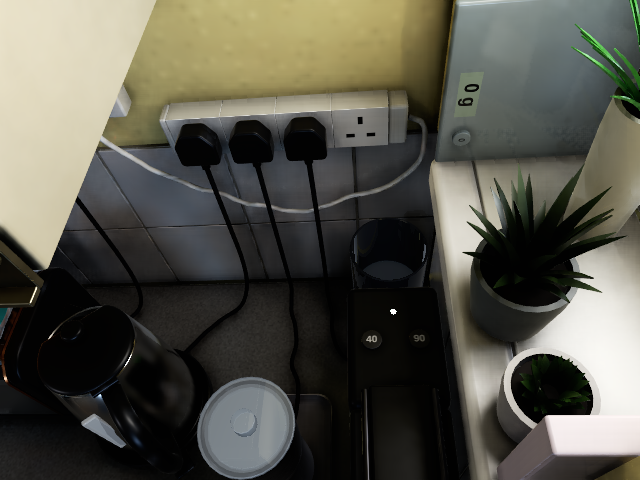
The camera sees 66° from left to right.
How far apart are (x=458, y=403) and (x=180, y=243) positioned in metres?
0.444

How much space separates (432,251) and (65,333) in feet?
1.647

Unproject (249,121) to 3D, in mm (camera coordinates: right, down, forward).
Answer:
(-73, -122, 509)

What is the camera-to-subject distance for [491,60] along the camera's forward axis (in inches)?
15.08

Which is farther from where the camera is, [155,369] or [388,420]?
[155,369]

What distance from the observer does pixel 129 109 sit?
0.541m

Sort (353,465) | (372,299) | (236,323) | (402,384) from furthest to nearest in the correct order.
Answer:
(236,323)
(372,299)
(402,384)
(353,465)

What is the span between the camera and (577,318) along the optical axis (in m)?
0.372

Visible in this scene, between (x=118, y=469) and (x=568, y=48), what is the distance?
0.709 meters

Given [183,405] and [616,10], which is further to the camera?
[183,405]

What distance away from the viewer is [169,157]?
591 millimetres

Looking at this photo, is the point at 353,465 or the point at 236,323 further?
the point at 236,323

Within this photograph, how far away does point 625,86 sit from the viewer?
31.4 centimetres

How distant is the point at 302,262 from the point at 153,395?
0.296 metres

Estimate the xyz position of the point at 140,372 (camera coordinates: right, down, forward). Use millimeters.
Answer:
(-198, 146, 546)

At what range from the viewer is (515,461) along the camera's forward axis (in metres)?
0.274

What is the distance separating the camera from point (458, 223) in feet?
1.420

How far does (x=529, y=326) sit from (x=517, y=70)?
0.659 feet

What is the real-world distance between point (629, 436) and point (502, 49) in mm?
280

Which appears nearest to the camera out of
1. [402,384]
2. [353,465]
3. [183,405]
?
[353,465]

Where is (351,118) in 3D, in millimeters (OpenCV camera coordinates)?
(32, -125, 509)

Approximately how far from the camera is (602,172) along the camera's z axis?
34.7 centimetres

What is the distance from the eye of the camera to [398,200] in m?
0.646
